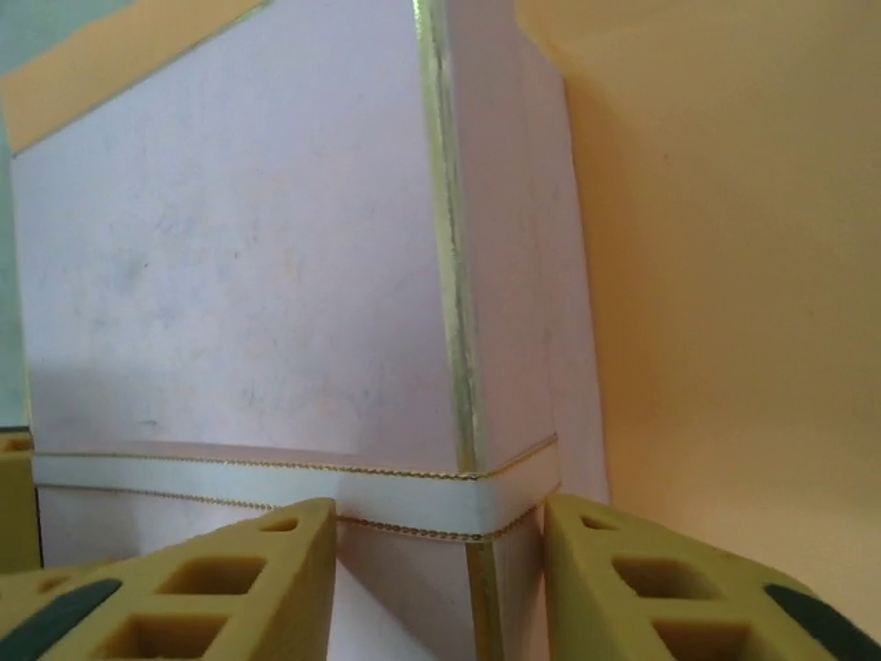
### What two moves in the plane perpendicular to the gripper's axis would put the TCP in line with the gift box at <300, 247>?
It's 1.0 in to the left and 1.7 in up.

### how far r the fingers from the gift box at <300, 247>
About 2.1 in straight-line.

